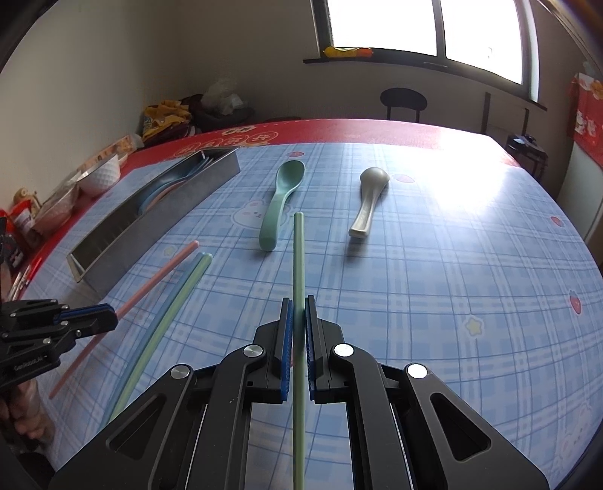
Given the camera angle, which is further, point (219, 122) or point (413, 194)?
point (219, 122)

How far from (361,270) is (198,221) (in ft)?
0.63

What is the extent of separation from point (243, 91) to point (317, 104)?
44.3 cm

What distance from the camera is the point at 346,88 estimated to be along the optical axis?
39.37 inches

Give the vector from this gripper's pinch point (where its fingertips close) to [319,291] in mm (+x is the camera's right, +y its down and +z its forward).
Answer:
(15, -7, 40)

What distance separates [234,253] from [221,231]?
0.04m

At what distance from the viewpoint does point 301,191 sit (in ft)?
0.90

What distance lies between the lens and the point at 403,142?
14.70 inches

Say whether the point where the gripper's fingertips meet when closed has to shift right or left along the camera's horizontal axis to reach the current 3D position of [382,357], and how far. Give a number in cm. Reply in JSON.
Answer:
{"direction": "right", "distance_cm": 5.1}

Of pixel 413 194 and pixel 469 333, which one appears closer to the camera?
pixel 469 333

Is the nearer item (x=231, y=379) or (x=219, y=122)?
(x=231, y=379)

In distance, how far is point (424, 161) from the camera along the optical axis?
1.011ft

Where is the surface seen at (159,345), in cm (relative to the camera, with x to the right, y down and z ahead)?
(-10.6, 7.3, 14.7)

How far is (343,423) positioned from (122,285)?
0.24 metres

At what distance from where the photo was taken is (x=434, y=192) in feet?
0.80

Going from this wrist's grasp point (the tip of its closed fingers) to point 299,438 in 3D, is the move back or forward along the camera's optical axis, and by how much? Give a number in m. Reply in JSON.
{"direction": "back", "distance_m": 0.046}

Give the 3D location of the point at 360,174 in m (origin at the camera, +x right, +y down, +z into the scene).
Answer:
(0.084, -0.100, 0.290)

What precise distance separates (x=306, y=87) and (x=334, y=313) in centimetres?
128.3

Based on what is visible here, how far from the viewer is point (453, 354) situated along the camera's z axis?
0.12m

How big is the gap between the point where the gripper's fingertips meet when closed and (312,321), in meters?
0.03

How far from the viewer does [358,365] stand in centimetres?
7.0

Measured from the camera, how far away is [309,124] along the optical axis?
511 mm

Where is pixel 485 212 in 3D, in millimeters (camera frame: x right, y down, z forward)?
(224, -46, 207)

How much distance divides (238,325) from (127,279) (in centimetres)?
15.2

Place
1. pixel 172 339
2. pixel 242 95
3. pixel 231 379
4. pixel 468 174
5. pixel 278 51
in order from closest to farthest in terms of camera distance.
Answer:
pixel 231 379 < pixel 172 339 < pixel 468 174 < pixel 278 51 < pixel 242 95

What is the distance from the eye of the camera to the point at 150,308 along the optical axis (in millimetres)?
173

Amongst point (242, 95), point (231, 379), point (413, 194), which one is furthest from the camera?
point (242, 95)
